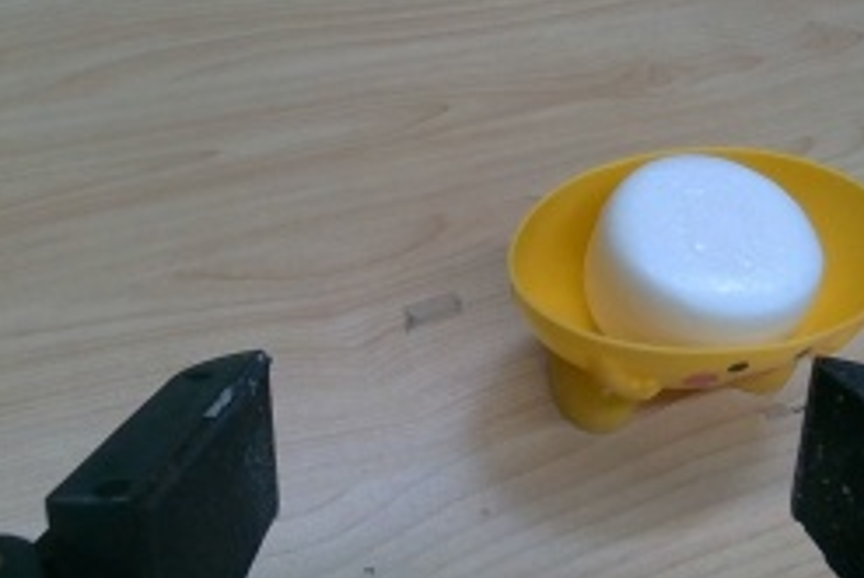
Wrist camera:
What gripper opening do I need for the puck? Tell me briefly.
I'd put it at 6.5cm.
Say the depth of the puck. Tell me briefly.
The camera is 20.8cm from the puck.
